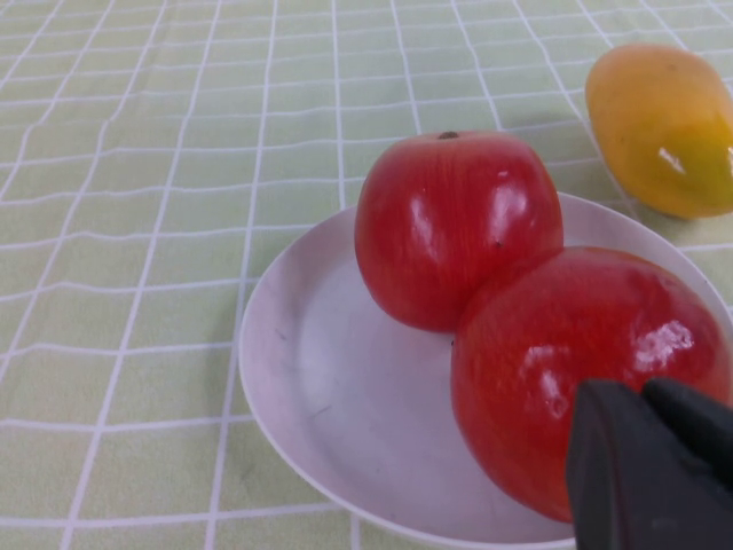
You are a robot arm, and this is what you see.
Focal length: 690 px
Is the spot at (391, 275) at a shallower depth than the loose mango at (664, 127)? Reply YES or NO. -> YES.
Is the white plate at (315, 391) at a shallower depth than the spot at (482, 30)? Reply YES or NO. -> YES.
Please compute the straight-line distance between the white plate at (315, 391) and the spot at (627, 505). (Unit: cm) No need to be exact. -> 20
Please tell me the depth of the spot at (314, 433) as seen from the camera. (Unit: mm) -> 255
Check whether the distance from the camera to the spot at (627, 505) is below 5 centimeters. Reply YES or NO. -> NO.
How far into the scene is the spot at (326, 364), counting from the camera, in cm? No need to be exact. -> 28
